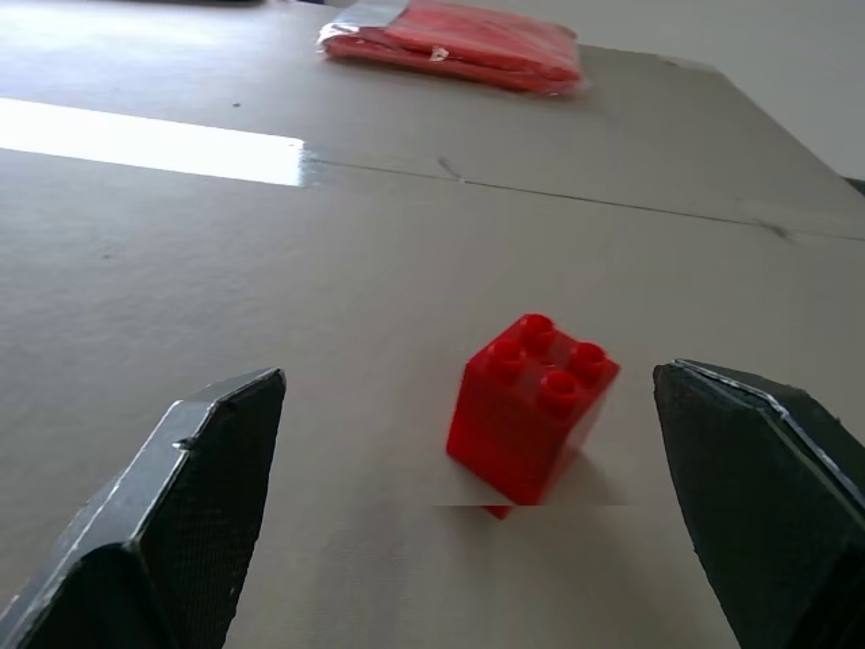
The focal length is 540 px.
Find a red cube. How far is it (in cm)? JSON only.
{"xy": [533, 388], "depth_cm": 13.0}
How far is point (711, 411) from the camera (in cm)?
8.0
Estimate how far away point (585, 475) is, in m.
0.153
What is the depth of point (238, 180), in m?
0.255
